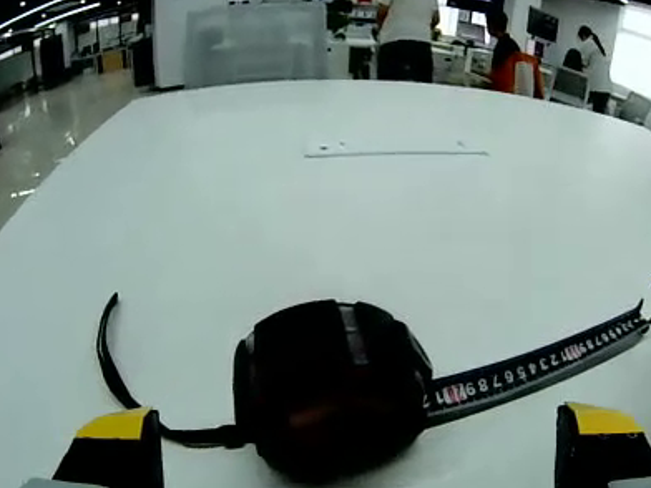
From the camera's viewpoint, the farther of the spot at pixel [92, 274] and the spot at pixel [610, 37] is the spot at pixel [610, 37].
From where the picture was taken, the table at [396, 218] is about 33.9 centimetres away.
A straight line from the table at [396, 218] to the spot at pixel [108, 50] would be 628.1 centimetres long.
Along the camera's viewing axis, the case at [331, 385] is 11.8 centimetres out.
